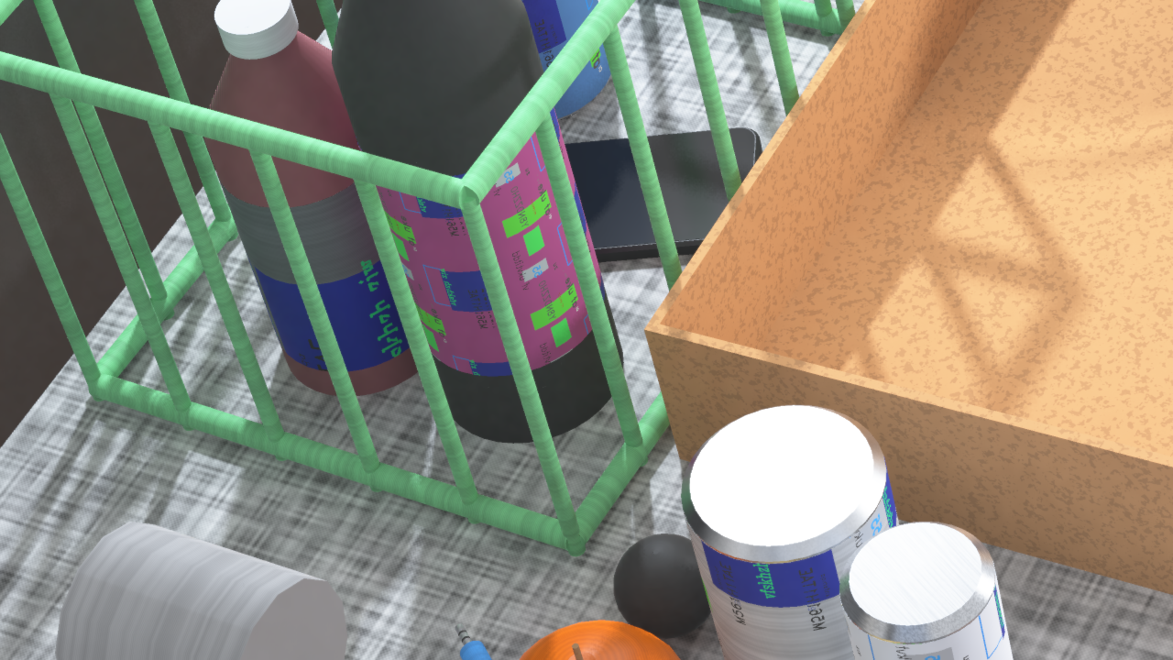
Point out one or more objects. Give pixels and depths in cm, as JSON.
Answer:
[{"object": "ball", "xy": [661, 587], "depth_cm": 152.2}, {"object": "plug", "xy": [471, 646], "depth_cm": 155.4}]

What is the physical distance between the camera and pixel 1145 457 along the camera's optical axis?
1.465 meters

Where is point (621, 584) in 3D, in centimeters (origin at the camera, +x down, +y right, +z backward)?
(9.6, 1.3, -153.1)

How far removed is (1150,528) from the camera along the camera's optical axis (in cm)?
149.3

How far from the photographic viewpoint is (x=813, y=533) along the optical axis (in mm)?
1425

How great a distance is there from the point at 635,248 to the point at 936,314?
5.31 inches

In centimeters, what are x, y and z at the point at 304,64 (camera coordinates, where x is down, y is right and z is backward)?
(-10.3, -10.9, -157.8)

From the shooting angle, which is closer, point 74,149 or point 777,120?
point 74,149

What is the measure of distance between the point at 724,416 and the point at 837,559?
0.158 m

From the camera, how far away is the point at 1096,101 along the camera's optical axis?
1.702 m

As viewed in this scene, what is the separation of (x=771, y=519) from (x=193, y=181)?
57.0 centimetres

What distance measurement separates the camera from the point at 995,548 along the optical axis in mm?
1549

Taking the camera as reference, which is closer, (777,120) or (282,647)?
(282,647)

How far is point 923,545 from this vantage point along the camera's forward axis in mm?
1379

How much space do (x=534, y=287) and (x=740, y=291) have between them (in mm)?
90

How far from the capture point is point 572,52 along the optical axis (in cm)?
148.8

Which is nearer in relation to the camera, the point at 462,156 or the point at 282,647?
the point at 282,647

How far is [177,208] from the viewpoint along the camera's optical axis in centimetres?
192.0
